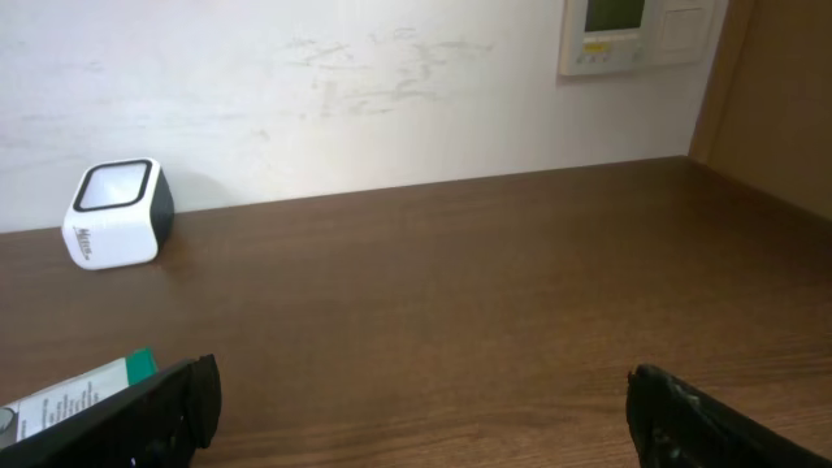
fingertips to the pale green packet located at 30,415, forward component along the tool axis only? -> 13.2 centimeters
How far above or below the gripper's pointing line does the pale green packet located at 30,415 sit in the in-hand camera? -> down: 15.8 centimeters
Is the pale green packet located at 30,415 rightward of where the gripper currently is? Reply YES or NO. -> NO
